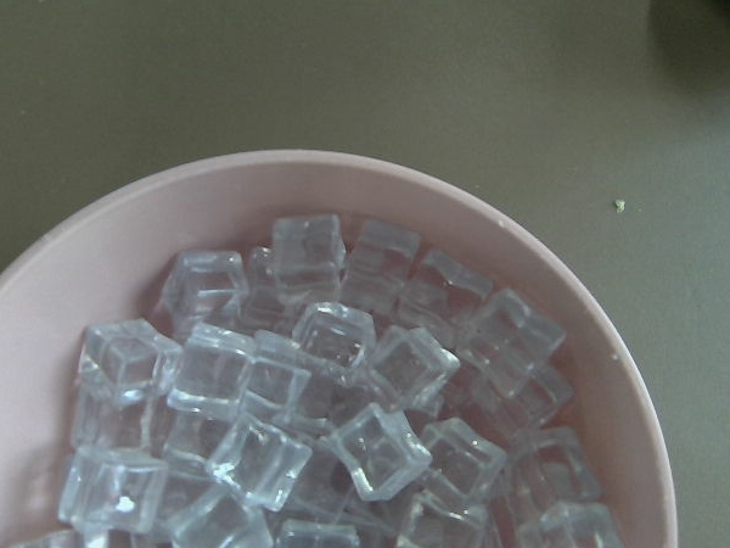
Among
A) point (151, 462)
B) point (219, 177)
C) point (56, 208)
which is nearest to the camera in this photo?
point (219, 177)

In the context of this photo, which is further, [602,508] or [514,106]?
[514,106]

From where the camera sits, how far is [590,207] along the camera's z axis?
0.257 meters

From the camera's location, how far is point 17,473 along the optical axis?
0.568ft

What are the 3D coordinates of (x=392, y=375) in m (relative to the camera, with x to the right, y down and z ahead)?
(0.009, 0.033, 0.184)

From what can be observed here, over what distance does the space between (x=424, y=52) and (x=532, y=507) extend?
19.7 centimetres

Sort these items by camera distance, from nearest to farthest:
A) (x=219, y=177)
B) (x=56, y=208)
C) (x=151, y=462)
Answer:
(x=219, y=177), (x=151, y=462), (x=56, y=208)

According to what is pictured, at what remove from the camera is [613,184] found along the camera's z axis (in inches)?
10.20

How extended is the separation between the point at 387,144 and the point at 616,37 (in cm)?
12.4

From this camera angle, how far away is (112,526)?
17.0cm

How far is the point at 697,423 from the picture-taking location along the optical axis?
0.249m

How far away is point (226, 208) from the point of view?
0.558 feet

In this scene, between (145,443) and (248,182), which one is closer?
(248,182)

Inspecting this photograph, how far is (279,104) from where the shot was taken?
0.255m

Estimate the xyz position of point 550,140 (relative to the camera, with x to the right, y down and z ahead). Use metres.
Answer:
(0.086, -0.062, 0.260)

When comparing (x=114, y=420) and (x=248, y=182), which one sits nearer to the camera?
(x=248, y=182)

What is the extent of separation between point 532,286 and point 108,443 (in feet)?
0.469

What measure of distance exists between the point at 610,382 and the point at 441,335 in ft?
0.173

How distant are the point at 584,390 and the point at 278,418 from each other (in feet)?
0.321

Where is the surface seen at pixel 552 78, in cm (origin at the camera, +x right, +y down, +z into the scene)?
(8.9, -9.2, 26.3)

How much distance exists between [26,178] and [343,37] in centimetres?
15.4

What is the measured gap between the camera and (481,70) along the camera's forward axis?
0.262 meters

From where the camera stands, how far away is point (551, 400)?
0.175m
